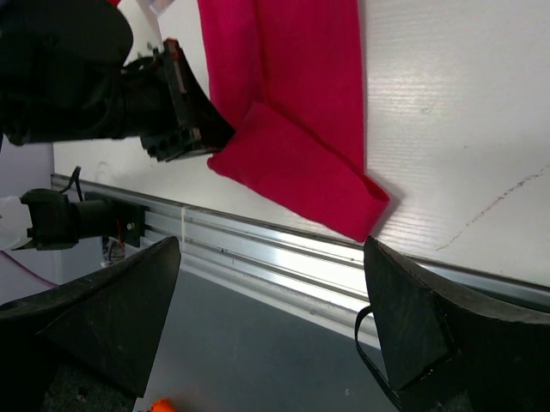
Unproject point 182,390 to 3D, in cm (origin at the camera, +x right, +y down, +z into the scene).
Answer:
(-15.3, 28.7, 51.4)

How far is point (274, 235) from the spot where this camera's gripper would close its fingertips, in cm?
22.6

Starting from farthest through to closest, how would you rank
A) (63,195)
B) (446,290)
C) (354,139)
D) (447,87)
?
(63,195) > (354,139) > (447,87) > (446,290)

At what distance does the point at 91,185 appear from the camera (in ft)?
2.121

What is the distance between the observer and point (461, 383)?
0.067m

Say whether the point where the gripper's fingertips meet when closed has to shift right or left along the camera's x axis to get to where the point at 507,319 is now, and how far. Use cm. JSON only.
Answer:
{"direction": "right", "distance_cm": 4.7}

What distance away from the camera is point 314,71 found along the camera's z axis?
1.050 ft

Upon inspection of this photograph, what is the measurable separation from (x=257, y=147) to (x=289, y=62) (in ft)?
0.296

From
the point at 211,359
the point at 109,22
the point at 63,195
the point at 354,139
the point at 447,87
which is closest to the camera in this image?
the point at 109,22

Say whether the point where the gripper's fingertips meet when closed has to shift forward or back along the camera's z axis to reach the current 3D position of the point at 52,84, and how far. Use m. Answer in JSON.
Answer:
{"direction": "forward", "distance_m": 0.049}

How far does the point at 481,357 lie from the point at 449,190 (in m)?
0.225

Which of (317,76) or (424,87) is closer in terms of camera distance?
(424,87)

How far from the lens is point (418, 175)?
0.900ft

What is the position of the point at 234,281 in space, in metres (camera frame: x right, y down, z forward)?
(-0.060, 0.096, 0.421)

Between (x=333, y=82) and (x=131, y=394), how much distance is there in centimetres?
28.3

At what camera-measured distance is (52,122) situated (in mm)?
235

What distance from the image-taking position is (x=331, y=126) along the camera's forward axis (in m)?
0.316

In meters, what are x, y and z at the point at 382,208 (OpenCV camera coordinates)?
(0.086, 0.003, 0.288)

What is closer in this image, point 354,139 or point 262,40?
point 354,139

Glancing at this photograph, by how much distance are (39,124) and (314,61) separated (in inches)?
9.11

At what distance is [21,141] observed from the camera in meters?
0.241

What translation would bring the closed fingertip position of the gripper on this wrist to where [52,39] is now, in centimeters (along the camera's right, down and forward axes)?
(-11.5, -10.5, 2.5)

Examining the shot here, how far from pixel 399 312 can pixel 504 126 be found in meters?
0.199

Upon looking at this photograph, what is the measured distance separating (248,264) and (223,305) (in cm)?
7.8

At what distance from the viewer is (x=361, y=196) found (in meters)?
0.299

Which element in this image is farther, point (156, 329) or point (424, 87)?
point (424, 87)

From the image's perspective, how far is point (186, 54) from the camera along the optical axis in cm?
43.8
